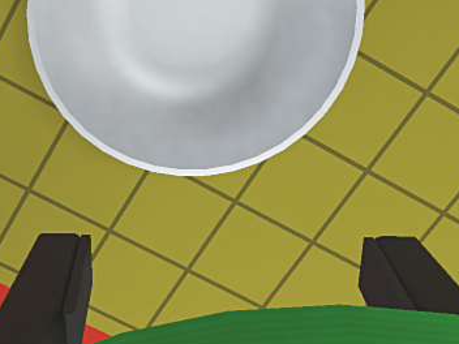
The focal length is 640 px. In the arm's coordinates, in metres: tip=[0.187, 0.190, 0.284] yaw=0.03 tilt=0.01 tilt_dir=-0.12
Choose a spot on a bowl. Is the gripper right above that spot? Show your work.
Bowl: at (196, 9)
Spot straight below the gripper: (180, 18)
Gap right in the image ≈ 0.007 m
Gap up in the image ≈ 0.004 m
Image right, in the arm's axes = (cos(yaw), sin(yaw)) = (cos(0.03), sin(0.03)) = (1.000, 0.030)
Image up, in the arm's axes = (-sin(yaw), cos(yaw)) = (-0.030, 1.000)
Move = gap right * image right + gap up * image up = 0.007 * (1.000, 0.030) + 0.004 * (-0.030, 1.000) = (0.007, 0.004) m
New position = tip + move = (0.187, 0.190) + (0.007, 0.004) = (0.194, 0.194) m
Length of the move = sqrt(0.007^2 + 0.004^2) = 0.008 m
Lined up (within 0.02 m)? 0.008 < 0.02, so yes
